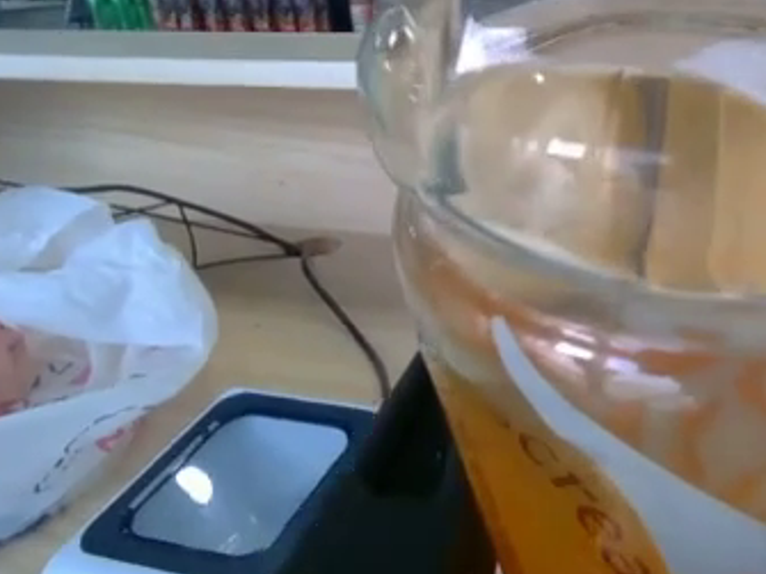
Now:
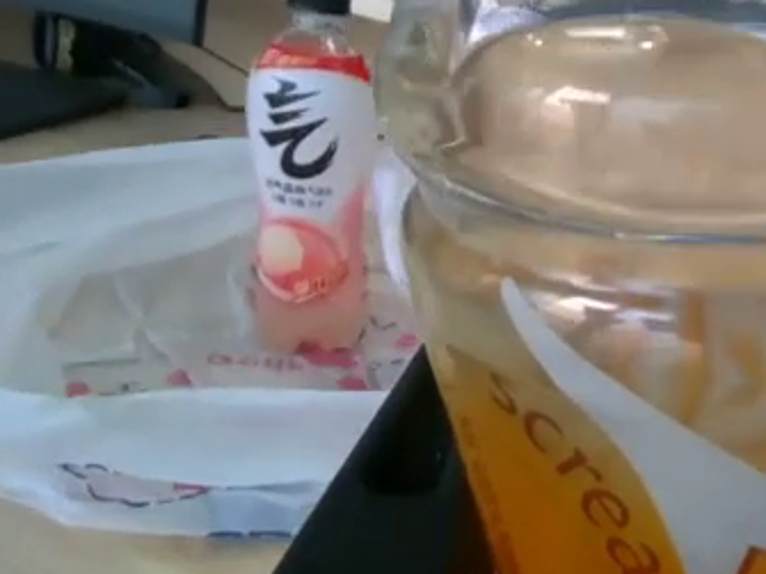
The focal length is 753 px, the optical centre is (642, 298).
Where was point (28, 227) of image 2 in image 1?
out of view
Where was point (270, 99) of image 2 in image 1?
out of view
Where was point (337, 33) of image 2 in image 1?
out of view
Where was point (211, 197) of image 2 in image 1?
out of view
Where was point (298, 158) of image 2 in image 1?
out of view
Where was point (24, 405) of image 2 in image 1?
out of view
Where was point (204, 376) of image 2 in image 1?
out of view
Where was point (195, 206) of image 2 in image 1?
out of view
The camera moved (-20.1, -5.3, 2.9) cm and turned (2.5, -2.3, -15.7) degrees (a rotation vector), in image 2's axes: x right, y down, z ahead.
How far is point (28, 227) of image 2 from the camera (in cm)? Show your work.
Same point in image 1: out of view, so can't triangulate
Estimated depth ≈ 38.6 cm
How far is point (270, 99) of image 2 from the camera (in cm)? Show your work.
Same point in image 1: out of view, so can't triangulate
Estimated depth ≈ 37.5 cm
